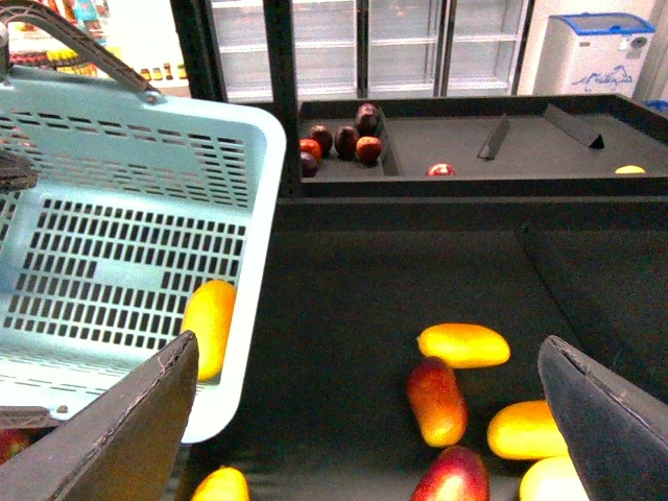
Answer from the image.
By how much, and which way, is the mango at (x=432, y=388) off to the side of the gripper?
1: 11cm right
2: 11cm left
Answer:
1
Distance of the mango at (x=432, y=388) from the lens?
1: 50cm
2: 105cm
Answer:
1
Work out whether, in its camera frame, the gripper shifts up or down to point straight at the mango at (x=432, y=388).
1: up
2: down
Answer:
2
